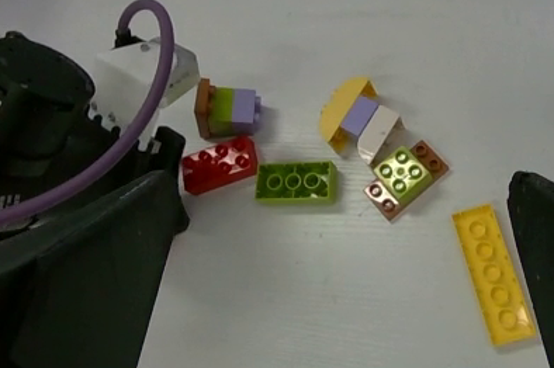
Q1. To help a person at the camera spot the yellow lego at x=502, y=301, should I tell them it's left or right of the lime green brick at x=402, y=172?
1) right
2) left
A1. 1) right

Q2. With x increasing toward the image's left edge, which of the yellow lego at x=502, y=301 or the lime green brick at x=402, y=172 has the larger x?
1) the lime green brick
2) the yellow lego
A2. 1) the lime green brick

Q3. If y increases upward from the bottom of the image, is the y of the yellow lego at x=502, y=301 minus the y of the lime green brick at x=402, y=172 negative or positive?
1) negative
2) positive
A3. 1) negative

